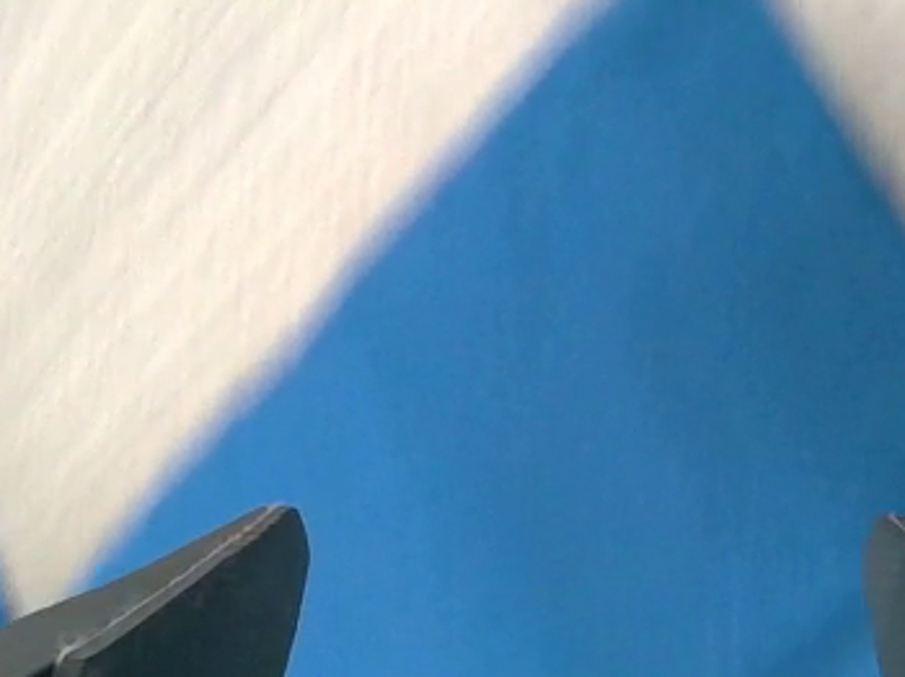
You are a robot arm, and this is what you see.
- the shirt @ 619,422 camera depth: 25.6 cm
